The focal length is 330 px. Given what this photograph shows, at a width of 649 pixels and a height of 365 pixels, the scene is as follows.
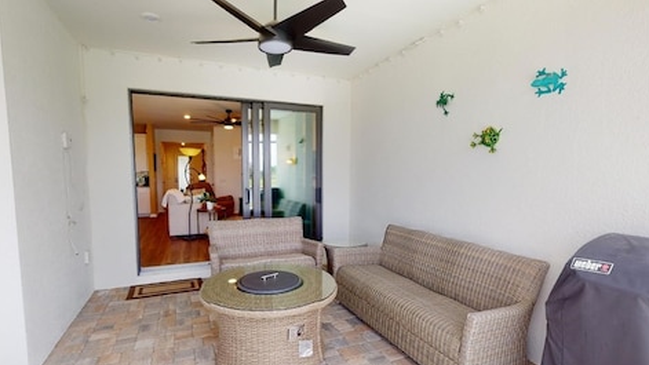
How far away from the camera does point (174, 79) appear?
155 inches

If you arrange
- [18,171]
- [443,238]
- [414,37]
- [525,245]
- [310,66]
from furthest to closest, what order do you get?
[310,66] > [414,37] > [443,238] > [525,245] > [18,171]

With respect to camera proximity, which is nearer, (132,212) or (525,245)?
(525,245)

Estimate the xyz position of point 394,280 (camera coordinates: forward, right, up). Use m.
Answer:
(2.96, 0.63, -0.89)

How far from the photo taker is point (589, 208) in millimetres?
2093

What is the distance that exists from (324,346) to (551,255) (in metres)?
1.77

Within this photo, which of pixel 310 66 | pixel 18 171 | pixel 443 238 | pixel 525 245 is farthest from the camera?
pixel 310 66

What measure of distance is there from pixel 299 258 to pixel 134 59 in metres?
2.92

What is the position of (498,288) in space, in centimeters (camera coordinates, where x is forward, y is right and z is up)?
(230, 120, -74)

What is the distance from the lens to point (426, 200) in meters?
3.40

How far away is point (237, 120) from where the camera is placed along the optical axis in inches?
270

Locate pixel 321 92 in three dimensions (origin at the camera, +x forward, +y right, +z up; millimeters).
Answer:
(4763, -50, 1243)

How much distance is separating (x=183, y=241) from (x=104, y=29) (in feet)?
13.3

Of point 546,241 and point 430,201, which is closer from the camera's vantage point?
point 546,241

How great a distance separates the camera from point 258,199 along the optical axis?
4451 mm

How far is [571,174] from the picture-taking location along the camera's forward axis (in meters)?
2.20

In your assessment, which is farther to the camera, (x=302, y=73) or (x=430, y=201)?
(x=302, y=73)

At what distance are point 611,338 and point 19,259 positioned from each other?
330 centimetres

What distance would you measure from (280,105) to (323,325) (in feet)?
9.48

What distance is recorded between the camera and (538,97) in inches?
94.5

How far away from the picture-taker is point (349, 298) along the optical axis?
3.13 metres

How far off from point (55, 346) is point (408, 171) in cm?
355

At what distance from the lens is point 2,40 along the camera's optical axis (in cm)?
197
